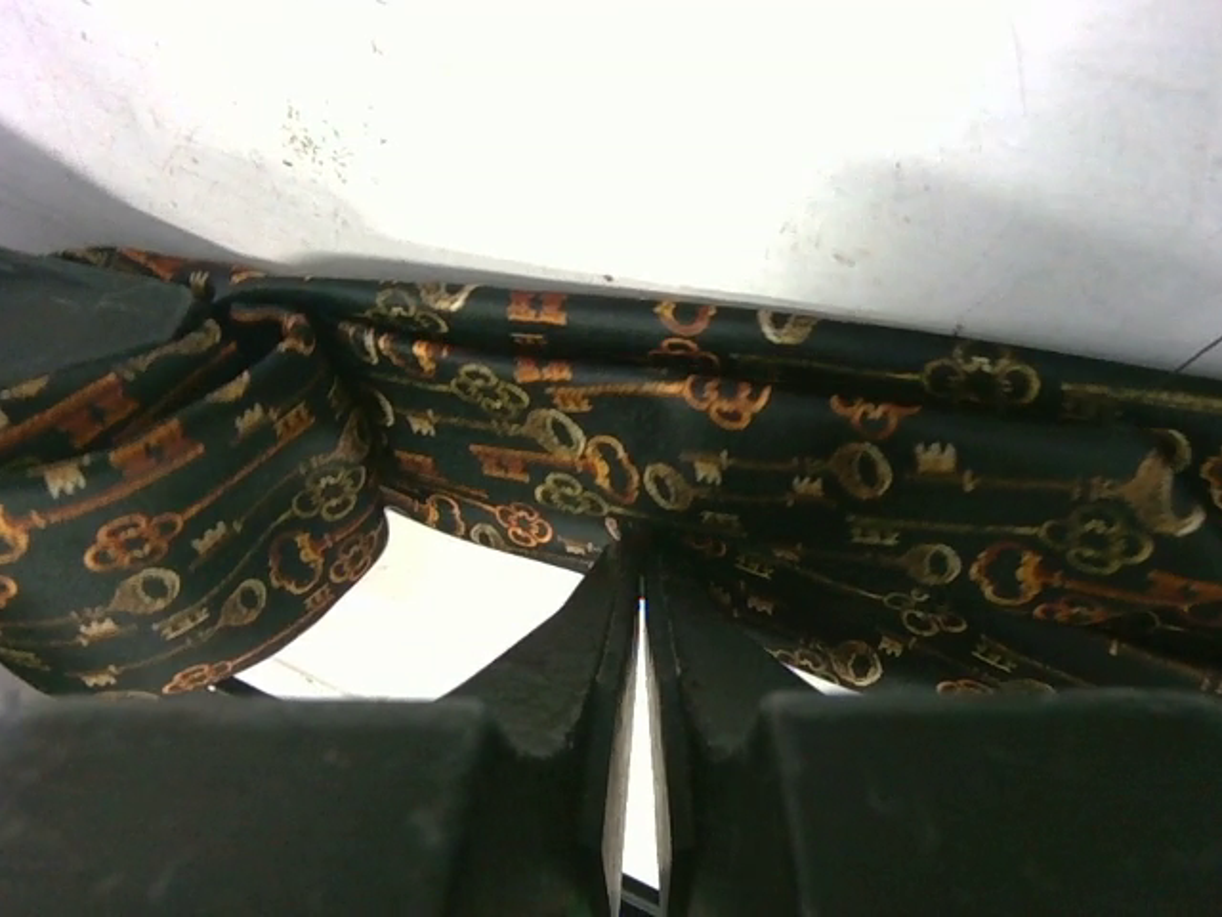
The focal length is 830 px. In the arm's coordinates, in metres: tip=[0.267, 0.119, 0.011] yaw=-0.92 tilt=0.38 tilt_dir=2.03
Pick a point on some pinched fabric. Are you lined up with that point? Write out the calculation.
Pinched fabric: at (976, 516)
Where the gripper would land: (646, 549)
Gap right in the picture ≈ 0.049 m
Gap up in the picture ≈ 0.042 m
Picture right, in the arm's axes = (cos(yaw), sin(yaw)) = (cos(-0.92), sin(-0.92)) = (0.606, -0.796)
Picture up, in the arm's axes = (-sin(yaw), cos(yaw)) = (0.796, 0.606)
Move = gap right × picture right + gap up × picture up = 0.049 × (0.606, -0.796) + 0.042 × (0.796, 0.606) = (0.063, -0.014) m
Goal = tip + move = (0.267, 0.119) + (0.063, -0.014) = (0.330, 0.105) m
Distance to move = √(0.063² + (-0.014)²) = 0.065 m
Lined up (within 0.02 m)? 0.065 ≥ 0.02, so no
